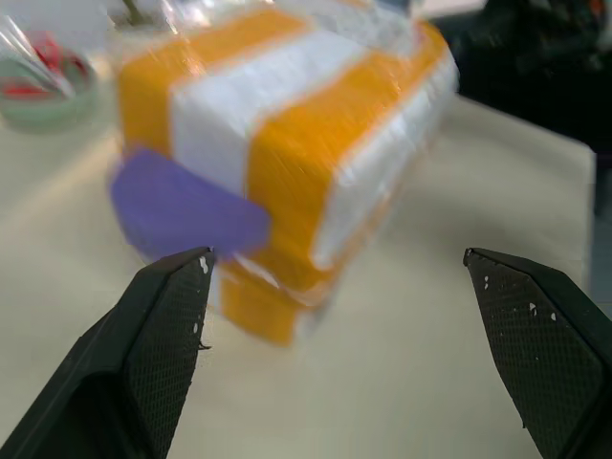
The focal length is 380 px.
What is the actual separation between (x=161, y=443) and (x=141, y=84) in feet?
0.653

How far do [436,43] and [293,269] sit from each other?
232 millimetres

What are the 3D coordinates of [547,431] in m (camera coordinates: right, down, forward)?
(0.043, 0.036, 0.067)

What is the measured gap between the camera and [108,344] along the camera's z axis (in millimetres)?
59

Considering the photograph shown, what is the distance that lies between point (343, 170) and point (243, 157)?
5.3 centimetres

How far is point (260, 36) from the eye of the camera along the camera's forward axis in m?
0.265

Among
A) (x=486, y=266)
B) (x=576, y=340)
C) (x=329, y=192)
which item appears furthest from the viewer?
(x=329, y=192)

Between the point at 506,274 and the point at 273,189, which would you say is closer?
the point at 506,274

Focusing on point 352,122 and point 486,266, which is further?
point 352,122

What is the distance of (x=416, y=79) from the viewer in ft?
0.879

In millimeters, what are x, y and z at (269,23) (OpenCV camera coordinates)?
(-29, -157, 283)

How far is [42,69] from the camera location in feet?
1.565

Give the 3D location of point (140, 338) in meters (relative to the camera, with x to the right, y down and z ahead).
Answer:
(-0.027, 0.018, 0.061)

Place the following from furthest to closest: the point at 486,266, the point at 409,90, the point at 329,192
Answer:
the point at 409,90
the point at 329,192
the point at 486,266

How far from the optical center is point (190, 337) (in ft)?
0.270

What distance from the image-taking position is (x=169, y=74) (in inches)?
8.26

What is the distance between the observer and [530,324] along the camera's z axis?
7.4cm

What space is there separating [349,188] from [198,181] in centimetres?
8.9

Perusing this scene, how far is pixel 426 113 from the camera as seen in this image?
0.936 feet

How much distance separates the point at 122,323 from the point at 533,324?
76mm

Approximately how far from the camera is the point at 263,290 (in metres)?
0.264

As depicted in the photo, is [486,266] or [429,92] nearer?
[486,266]
